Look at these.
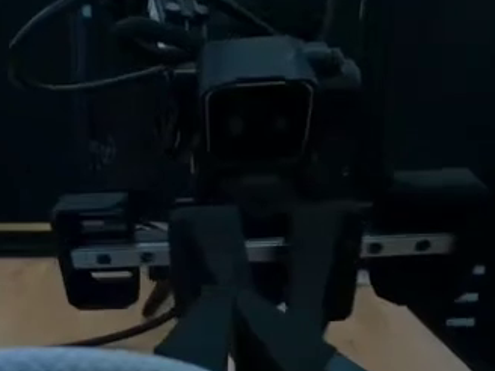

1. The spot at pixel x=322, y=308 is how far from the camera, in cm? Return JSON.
{"estimate_cm": 17.7}
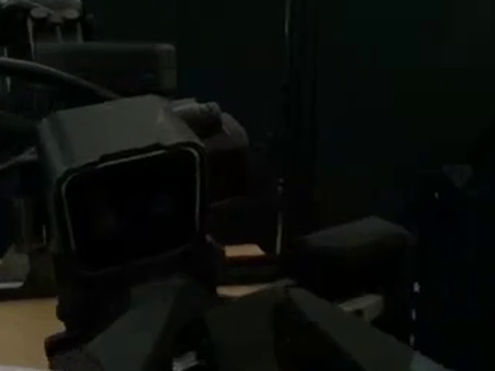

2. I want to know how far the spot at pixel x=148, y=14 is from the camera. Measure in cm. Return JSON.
{"estimate_cm": 113.5}
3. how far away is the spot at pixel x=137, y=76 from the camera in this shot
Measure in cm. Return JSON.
{"estimate_cm": 21.9}
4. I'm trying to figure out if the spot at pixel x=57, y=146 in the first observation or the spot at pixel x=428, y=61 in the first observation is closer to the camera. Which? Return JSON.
{"estimate": "spot at pixel x=428, y=61 in the first observation"}
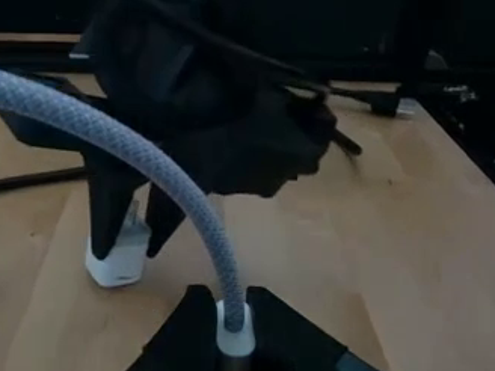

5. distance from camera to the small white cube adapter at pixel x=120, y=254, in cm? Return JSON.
{"estimate_cm": 29.3}
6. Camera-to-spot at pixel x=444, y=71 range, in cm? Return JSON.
{"estimate_cm": 69.9}
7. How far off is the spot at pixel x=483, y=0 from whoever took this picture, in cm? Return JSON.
{"estimate_cm": 66.2}
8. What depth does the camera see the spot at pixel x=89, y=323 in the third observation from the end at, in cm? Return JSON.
{"estimate_cm": 50.8}
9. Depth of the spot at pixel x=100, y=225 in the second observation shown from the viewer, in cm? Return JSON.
{"estimate_cm": 16.0}
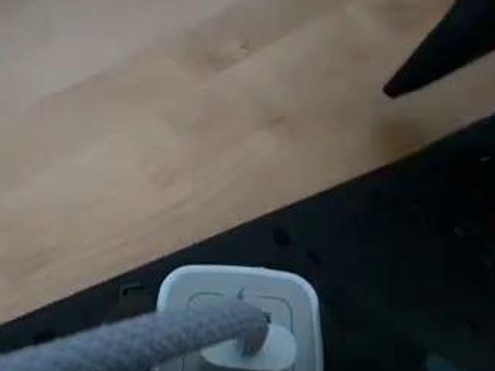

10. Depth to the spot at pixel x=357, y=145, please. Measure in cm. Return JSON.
{"estimate_cm": 26.6}
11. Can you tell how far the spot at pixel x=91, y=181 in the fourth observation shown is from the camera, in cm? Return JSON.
{"estimate_cm": 22.7}
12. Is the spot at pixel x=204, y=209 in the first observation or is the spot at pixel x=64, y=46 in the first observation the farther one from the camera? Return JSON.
{"estimate": "spot at pixel x=64, y=46 in the first observation"}
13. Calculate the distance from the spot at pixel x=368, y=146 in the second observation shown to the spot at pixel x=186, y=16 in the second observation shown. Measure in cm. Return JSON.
{"estimate_cm": 57.1}
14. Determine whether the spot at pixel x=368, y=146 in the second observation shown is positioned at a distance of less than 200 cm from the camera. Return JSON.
{"estimate": true}
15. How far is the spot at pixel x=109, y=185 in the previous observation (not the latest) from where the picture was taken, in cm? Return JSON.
{"estimate_cm": 25.4}
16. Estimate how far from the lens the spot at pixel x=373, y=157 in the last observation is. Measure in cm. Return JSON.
{"estimate_cm": 26.2}
